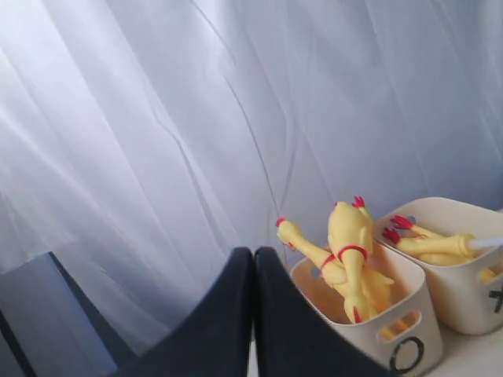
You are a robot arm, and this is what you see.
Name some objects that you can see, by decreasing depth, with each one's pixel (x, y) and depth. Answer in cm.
1. gray panel: [52, 328], 108.3 cm
2. white curtain: [143, 142], 87.3 cm
3. yellow rubber chicken: [428, 247], 71.2 cm
4. yellow rubber chicken: [365, 292], 68.2 cm
5. beige plastic bin: [461, 301], 62.7 cm
6. beige plastic bin: [416, 351], 60.4 cm

